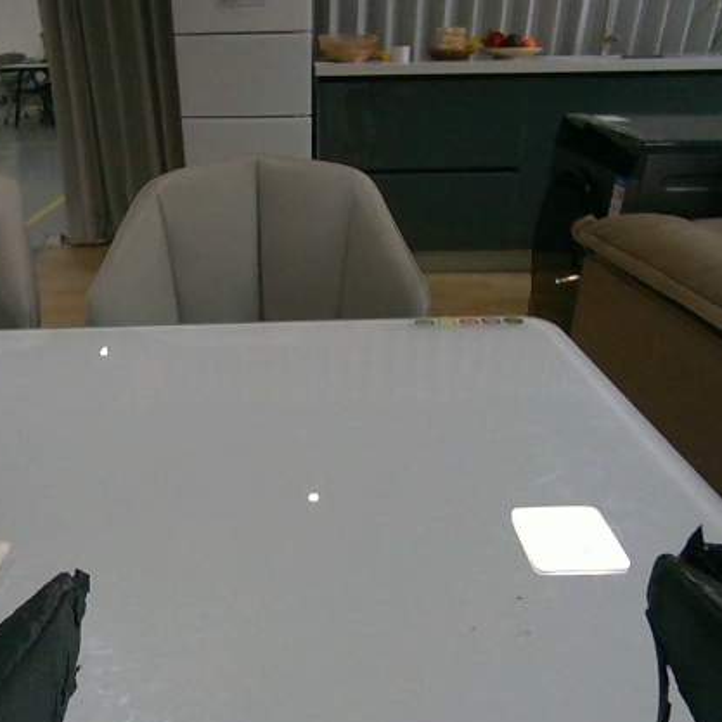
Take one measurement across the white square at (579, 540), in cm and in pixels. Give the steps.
True size: about 7.3 cm
Edge pixels: (520, 540), (617, 540)
Apparent size = 617 - 520 = 97 px
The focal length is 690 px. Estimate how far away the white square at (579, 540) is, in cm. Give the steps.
Depth = focal length * true size / apparent size = 690 * 7.3 / 97 = 51.9 cm
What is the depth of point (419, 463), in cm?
60.6
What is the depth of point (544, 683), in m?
0.402
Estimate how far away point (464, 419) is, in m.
0.673
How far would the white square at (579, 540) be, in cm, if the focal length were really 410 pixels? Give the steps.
Depth = focal length * true size / apparent size = 410 * 7.3 / 97 = 30.9 cm
